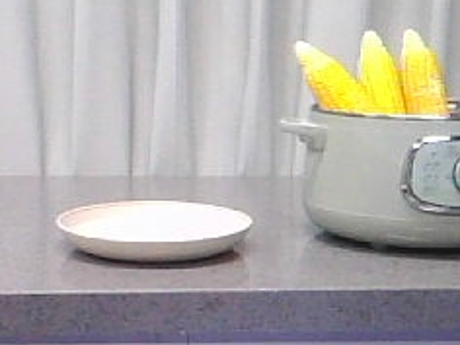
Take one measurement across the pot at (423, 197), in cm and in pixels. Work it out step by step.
Actual size: about 12.1 cm
Edge pixels: (423, 117), (423, 246)
Size in the image = 246 - 117 = 129 px
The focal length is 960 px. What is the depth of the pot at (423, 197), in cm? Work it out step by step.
Depth = focal length * actual size / size in the image = 960 * 12.1 / 129 = 90.0 cm
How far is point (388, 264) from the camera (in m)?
0.90
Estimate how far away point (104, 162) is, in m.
1.42
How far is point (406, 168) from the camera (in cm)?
90.1
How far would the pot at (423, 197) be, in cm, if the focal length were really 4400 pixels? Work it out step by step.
Depth = focal length * actual size / size in the image = 4400 * 12.1 / 129 = 412.7 cm
